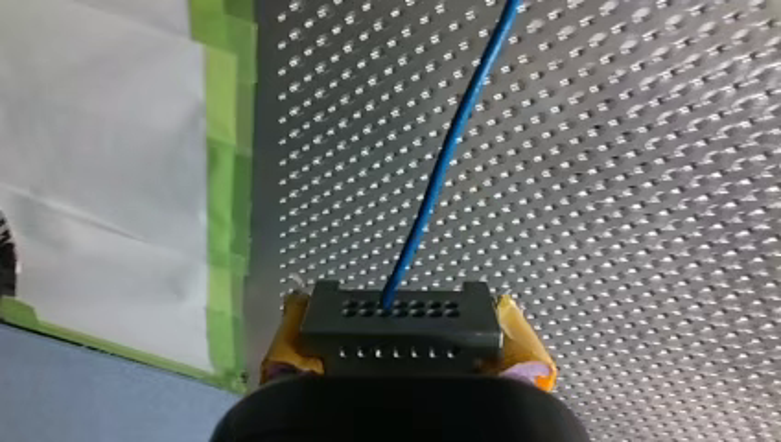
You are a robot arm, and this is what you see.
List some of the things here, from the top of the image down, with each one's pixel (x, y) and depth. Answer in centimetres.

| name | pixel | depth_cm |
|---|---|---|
| green tape | [227, 28] | 40.6 |
| white paper sheet | [104, 183] | 54.7 |
| green tape | [13, 312] | 72.6 |

